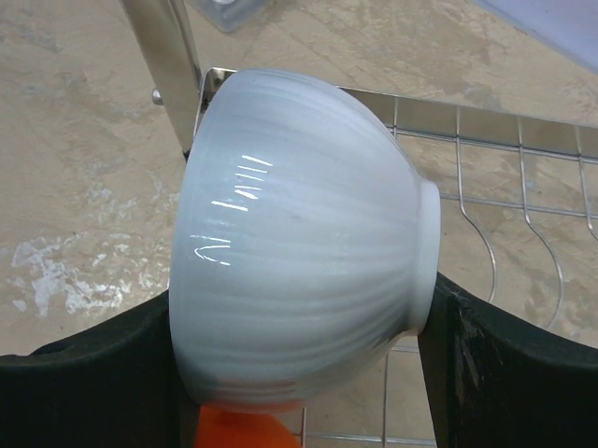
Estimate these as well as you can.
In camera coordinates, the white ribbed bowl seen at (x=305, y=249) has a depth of 3.6 inches.
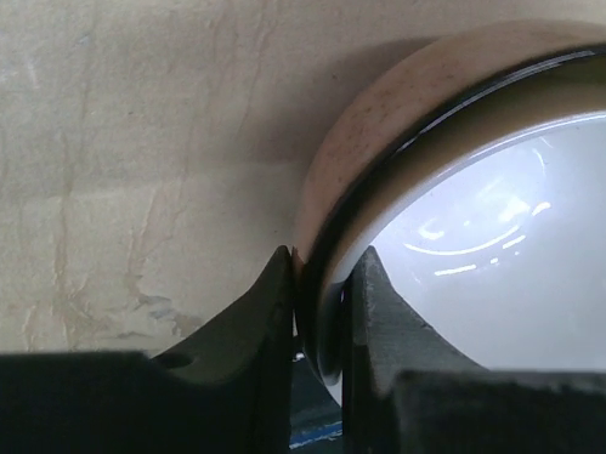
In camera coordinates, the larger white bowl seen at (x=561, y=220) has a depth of 7.2 inches.
